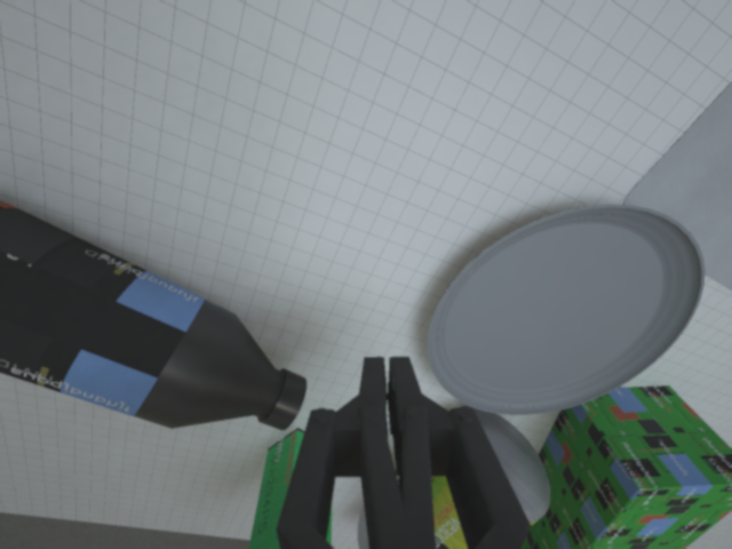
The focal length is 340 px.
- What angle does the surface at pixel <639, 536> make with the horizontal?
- 0°
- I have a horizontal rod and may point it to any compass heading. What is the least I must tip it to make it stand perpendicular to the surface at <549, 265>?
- 90°
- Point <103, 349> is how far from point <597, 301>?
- 9.6 inches
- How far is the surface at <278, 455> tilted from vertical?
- 0°
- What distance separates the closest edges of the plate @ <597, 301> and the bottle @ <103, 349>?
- 2.8 inches
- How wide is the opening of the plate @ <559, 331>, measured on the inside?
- 5.9 inches
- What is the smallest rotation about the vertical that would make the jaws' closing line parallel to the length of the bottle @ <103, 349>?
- 37°
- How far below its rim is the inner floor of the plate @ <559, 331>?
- 0.4 inches
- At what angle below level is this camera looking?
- 58°
